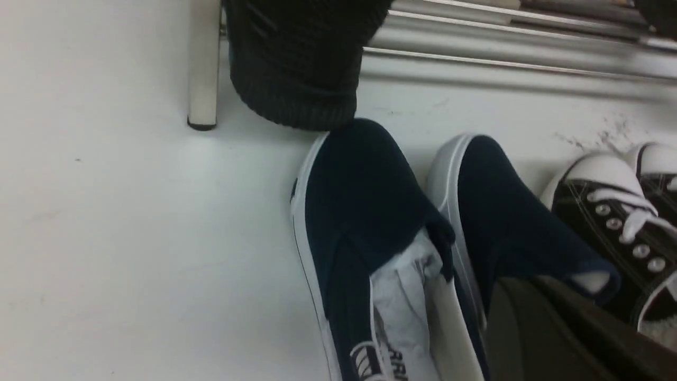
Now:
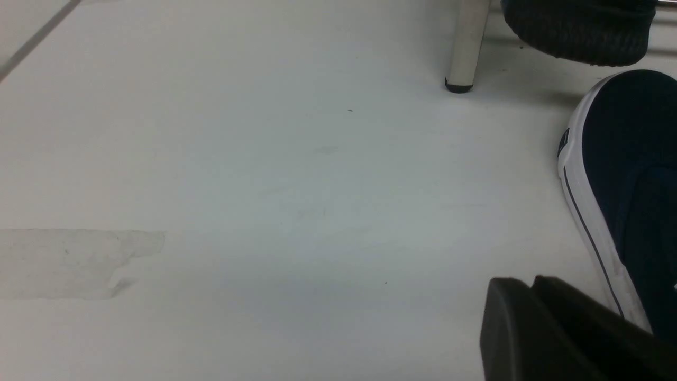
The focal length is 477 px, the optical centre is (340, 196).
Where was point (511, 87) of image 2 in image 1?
[255, 122]
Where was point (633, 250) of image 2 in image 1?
[331, 311]
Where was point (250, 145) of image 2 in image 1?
out of view
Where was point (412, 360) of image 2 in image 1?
out of view
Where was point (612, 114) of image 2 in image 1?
[328, 170]
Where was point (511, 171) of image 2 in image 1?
[248, 221]
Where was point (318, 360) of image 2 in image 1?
out of view
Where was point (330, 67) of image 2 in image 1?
[55, 98]
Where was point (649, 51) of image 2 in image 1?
[378, 81]
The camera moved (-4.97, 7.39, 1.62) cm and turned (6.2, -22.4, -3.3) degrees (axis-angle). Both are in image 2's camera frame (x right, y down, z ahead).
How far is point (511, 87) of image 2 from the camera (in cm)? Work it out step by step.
Same point in image 1: (255, 122)
Lens distortion: small
With the camera's turn undone = (255, 122) rotated by (-6.2, 22.4, 3.3) degrees = (447, 175)
Disparity in y = 175 - 87 = 88 px
Pixels from centre = 175 - 196 = -21 px
Depth = (focal length · move down - pixels from centre · move ahead) / disparity = (477 · 7.39 - (-21) · 1.62) / 88 = (3525.03 - (-34.02)) / 88 = 3559.05 / 88 = 40.4 cm
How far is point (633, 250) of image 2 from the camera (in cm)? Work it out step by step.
Same point in image 1: (331, 311)
Lens distortion: small
With the camera's turn undone = (331, 311) rotated by (-6.2, 22.4, 3.3) degrees = (520, 383)
Disparity in y = 383 - 250 = 133 px
Pixels from centre = 383 - 196 = 187 px
Depth = (focal length · move down - pixels from centre · move ahead) / disparity = (477 · 7.39 - 187 · 1.62) / 133 = (3525.03 - 302.94) / 133 = 3222.09 / 133 = 24.2 cm
